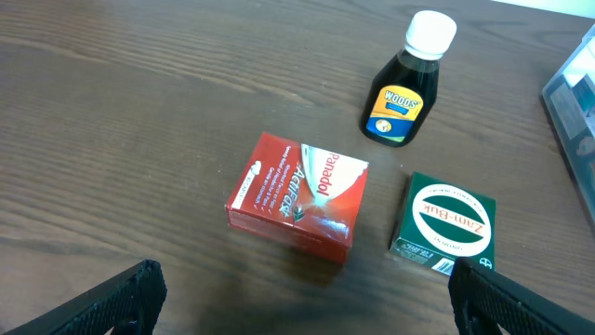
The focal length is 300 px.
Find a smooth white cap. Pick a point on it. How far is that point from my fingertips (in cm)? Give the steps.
Where the fingertips would meet: pixel (296, 274), depth ≈ 9.5 cm
Smooth white cap: pixel (432, 27), depth ≈ 20.3 cm
Ahead = object depth - fingertip depth = 20.3 - 9.5 = 10.8 cm
Right of the fingertips ≈ 9.1 cm
Down from the fingertips ≈ -12.9 cm
Distance = sqrt(ahead^2 + right^2 + down^2) = sqrt(10.8^2 + 9.1^2 + (-12.9)^2) = 19.1 cm
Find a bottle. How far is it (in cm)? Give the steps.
Pixel: (402, 97)
Edge pixels: (387, 64), (436, 93)
Size in the image = sqrt((436 - 387)^2 + (93 - 64)^2) = 57 px
True size ≈ 4.5 cm
Depth = focal length * true size / size in the image = 300 * 4.5 / 57 = 23.7 cm
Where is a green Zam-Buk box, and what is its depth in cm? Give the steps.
Pixel: (444, 232)
Edge pixels: (402, 213), (493, 245)
Size in the image = sqrt((493 - 402)^2 + (245 - 213)^2) = 96 px
True size ≈ 6.3 cm
Depth = focal length * true size / size in the image = 300 * 6.3 / 96 = 19.7 cm
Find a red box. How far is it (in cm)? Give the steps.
Pixel: (294, 201)
Edge pixels: (242, 175), (356, 213)
Size in the image = sqrt((356 - 242)^2 + (213 - 175)^2) = 120 px
True size ≈ 8.3 cm
Depth = focal length * true size / size in the image = 300 * 8.3 / 120 = 20.8 cm
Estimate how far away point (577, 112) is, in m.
0.293
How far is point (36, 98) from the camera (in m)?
0.280
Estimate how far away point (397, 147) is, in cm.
28.1
